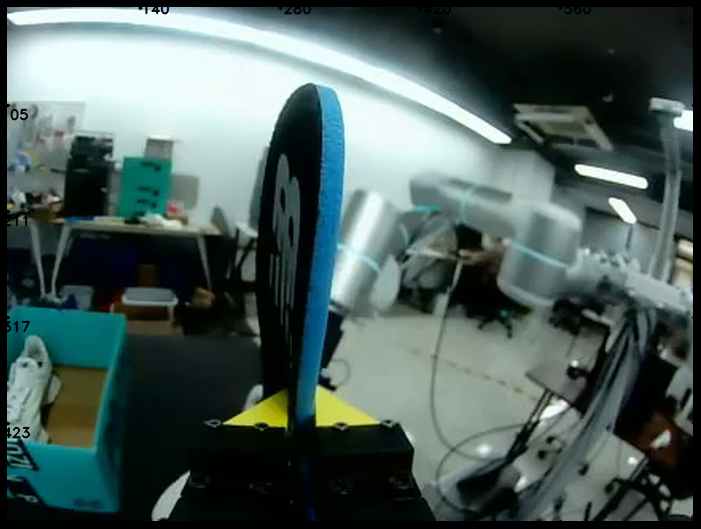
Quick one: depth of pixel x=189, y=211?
2.80 m.
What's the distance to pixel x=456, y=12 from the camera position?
2.45 m.
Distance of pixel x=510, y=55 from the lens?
2.87 m.
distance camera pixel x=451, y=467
1.54 m.
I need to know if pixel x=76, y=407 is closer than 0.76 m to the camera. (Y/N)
Y.
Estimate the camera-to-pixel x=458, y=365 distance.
2.80 m.
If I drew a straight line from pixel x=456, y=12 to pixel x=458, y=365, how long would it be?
3.29 m.
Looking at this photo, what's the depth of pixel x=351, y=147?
3.42 m.
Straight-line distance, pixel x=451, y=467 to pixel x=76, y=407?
1.76 m.
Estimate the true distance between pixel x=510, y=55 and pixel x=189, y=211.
3.75 m.
